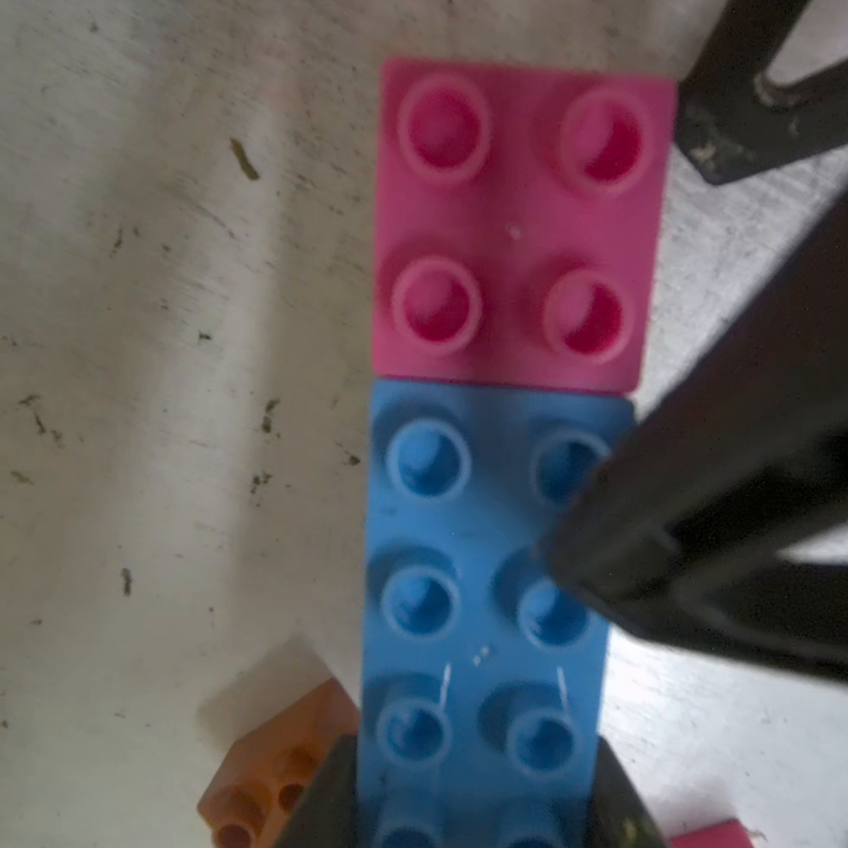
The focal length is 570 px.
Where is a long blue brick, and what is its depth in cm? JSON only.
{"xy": [482, 646], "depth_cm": 7.6}
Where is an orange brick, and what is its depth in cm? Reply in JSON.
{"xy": [270, 765], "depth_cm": 12.0}
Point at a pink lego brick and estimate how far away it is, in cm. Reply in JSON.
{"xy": [516, 299], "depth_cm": 6.7}
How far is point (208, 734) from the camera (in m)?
0.140
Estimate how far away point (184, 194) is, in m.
0.117
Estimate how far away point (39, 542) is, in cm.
13.1
